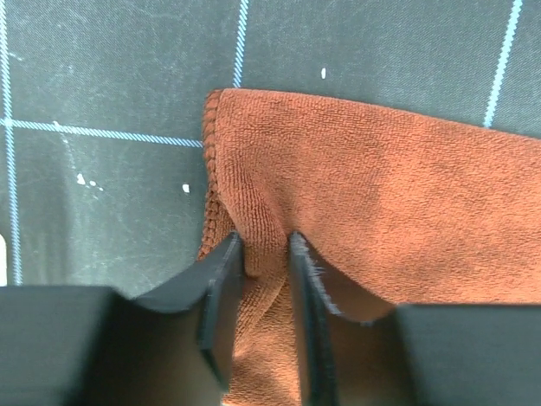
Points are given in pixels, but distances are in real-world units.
(1) For the log: distance between the spot at pixel x=63, y=196 and the spot at pixel x=272, y=201? No need to be exact.
Solution: My estimate is 0.10m.
(2) Please tell me the depth of the spot at pixel x=63, y=196 as seen from the camera. No need to be exact.
Solution: Estimated at 0.16m.
(3) Which has the lower depth value, the spot at pixel x=317, y=373 or the spot at pixel x=362, y=16?
Solution: The spot at pixel x=317, y=373 is nearer.
(4) Tell me the distance from the camera to the spot at pixel x=511, y=248. No need to be exact.
Solution: The spot at pixel x=511, y=248 sits about 0.14m away.
(5) Distance of the spot at pixel x=296, y=204 from the lens? No need to be exact.
Solution: Around 0.14m.
(6) please estimate depth for the spot at pixel x=36, y=261
No need to be exact.
Solution: Looks like 0.17m.
(7) is the spot at pixel x=272, y=201 further away than 0.07m from cam
(Y/N)
Solution: Y
(8) how far away is the spot at pixel x=317, y=373 from the spot at pixel x=511, y=248
No need to be exact.
Solution: Best guess: 0.12m.
